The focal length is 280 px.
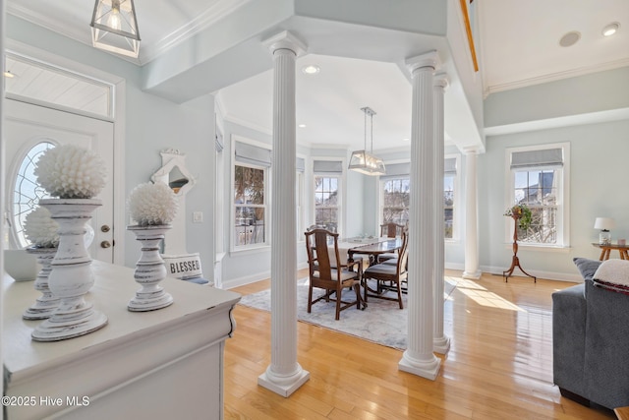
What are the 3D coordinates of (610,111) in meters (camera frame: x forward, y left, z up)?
(4.17, -4.41, 1.46)

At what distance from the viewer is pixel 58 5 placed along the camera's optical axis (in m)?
2.21

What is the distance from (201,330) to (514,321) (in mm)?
3690

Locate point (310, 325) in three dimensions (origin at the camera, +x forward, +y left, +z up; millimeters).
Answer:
(3111, 49, -1275)

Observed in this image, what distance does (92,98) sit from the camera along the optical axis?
8.73ft

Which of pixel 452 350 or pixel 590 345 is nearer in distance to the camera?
pixel 590 345

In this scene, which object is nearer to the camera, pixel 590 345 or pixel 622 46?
pixel 590 345

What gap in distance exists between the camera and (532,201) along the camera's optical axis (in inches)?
207

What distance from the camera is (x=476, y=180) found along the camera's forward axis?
17.4 feet

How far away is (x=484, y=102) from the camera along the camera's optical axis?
5031 mm

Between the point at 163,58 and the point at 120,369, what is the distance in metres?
3.00

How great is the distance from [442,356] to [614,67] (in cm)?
490

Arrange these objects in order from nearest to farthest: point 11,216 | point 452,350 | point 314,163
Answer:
point 11,216, point 452,350, point 314,163

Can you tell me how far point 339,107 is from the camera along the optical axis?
4.32 m

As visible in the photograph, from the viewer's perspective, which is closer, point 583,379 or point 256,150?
point 583,379

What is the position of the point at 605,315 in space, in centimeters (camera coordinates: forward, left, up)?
(168, -175, -63)

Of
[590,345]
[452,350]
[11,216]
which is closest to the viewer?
[590,345]

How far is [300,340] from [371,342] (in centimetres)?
68

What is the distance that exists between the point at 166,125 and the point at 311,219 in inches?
151

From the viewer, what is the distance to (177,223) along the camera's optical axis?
3.16 meters

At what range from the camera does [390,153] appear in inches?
275

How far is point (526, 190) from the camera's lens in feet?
17.4

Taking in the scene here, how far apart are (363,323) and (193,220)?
2.32 meters
